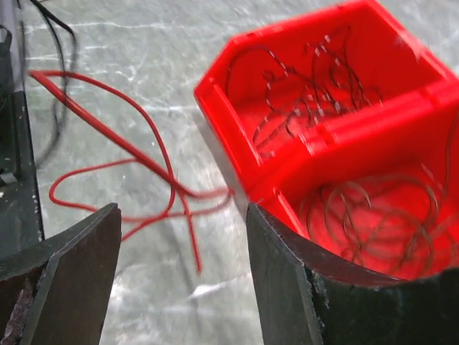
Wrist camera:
**How far is it from the fingertips to the red plastic bin at (393, 67)? Roughly is fine. Say it as you would aloud.**
twenty-six centimetres

